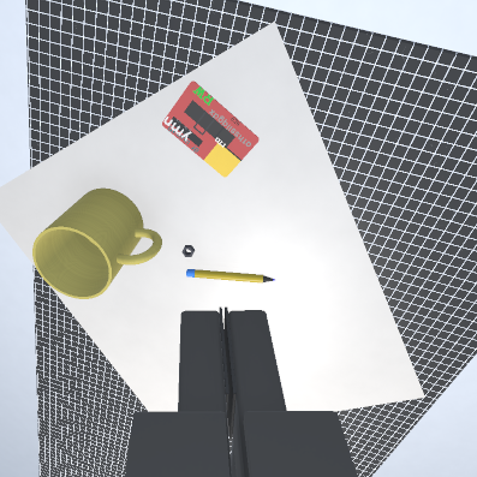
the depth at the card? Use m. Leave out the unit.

0.403

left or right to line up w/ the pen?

right

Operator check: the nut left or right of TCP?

left

